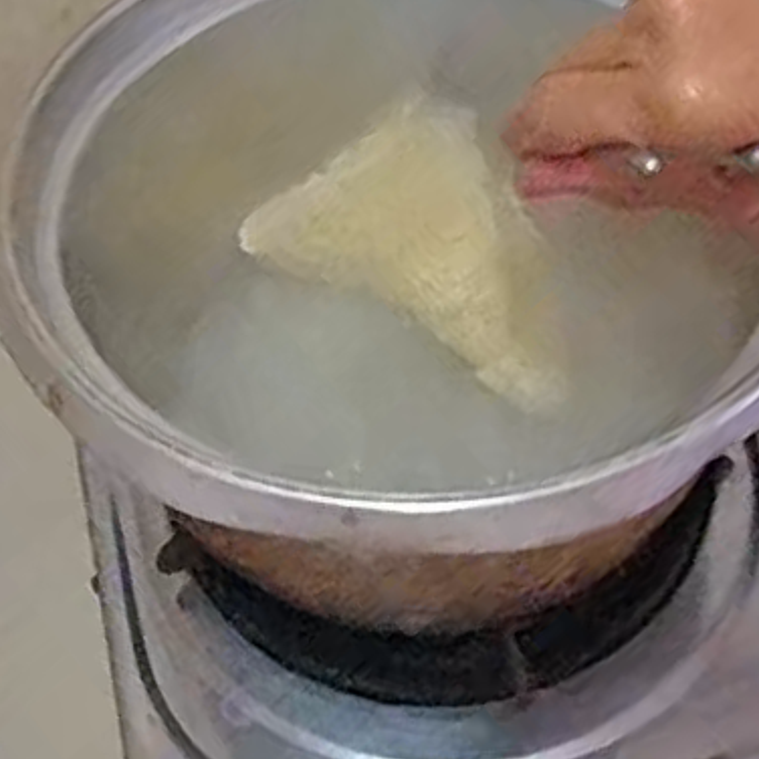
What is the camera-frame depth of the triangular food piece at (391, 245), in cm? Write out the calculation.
Edge pixels: (246, 216), (564, 394)
True size across the line of sight: about 14.8 cm
Apparent size = sqrt((564 - 246)^2 + (394 - 216)^2) = 364 px
Focal length: about 1150 px
Depth = focal length * true size / apparent size = 1150 * 14.8 / 364 = 46.8 cm
